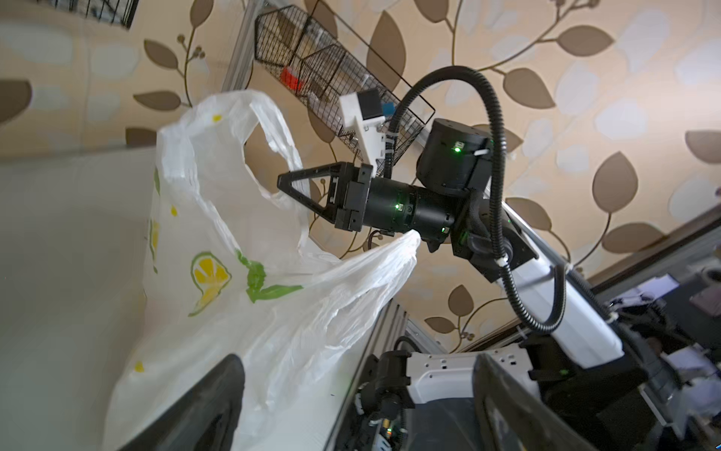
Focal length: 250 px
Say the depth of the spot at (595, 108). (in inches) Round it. 19
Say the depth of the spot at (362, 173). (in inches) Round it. 10
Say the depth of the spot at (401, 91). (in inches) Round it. 23
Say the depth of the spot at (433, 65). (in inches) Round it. 21
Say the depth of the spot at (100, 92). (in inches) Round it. 19
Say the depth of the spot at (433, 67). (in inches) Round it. 22
